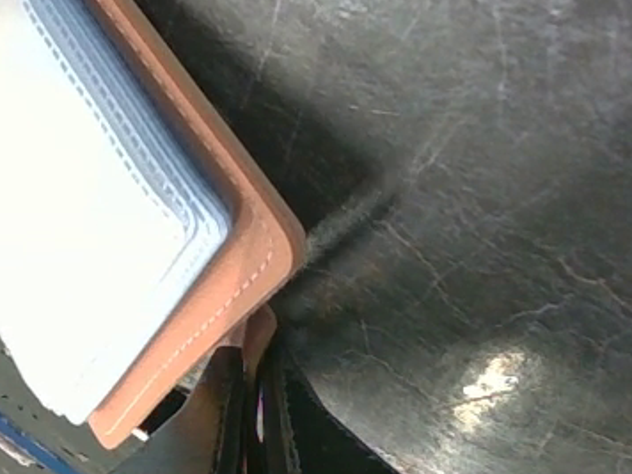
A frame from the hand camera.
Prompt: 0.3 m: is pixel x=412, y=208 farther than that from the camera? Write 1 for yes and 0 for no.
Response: 0

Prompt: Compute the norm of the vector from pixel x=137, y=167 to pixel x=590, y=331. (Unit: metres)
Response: 0.067

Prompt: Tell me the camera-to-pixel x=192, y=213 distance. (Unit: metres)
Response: 0.105

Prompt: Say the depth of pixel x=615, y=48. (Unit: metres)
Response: 0.083

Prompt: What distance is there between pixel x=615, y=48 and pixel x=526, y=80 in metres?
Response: 0.010

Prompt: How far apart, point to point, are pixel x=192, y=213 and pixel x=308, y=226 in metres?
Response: 0.024

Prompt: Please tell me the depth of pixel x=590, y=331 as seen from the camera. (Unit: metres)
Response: 0.107

